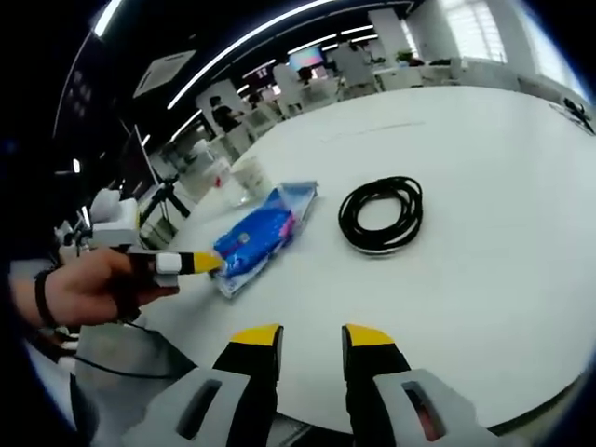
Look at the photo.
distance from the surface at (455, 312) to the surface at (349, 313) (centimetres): 10.1
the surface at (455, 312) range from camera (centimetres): 12.4
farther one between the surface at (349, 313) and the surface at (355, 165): surface at (355, 165)
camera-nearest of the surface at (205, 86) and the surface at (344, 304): surface at (344, 304)
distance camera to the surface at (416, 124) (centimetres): 38.6
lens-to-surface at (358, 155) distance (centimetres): 37.3
